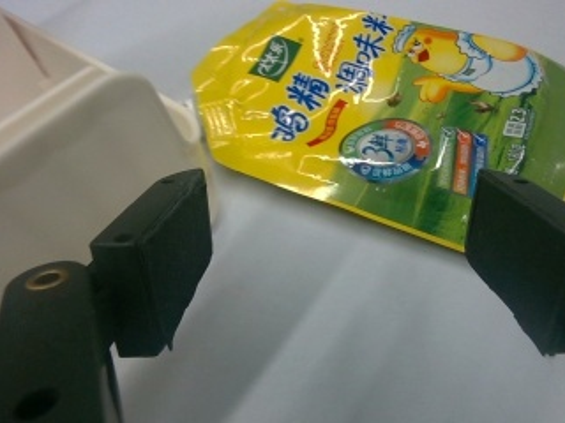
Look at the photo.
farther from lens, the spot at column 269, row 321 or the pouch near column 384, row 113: pouch near column 384, row 113
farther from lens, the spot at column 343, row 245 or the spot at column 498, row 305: spot at column 343, row 245
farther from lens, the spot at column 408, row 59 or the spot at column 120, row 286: spot at column 408, row 59
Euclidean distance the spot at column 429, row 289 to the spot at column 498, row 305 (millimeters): 27
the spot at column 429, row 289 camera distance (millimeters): 150
